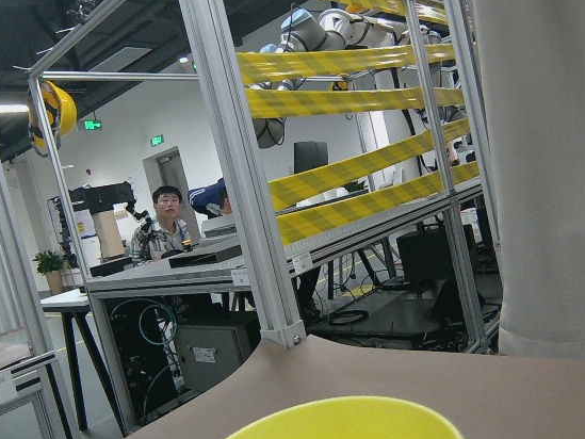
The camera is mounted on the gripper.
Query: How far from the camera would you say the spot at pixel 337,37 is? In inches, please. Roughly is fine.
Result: I'd say 77 in.
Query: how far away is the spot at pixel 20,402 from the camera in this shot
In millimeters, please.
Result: Roughly 863 mm.
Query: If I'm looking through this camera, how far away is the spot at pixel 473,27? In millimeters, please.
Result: It's about 902 mm away.
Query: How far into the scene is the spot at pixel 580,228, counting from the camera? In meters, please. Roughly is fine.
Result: Looks like 0.85 m.
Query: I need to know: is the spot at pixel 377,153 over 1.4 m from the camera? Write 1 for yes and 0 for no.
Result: 1
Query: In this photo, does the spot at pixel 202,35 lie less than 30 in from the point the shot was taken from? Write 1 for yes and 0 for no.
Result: 1
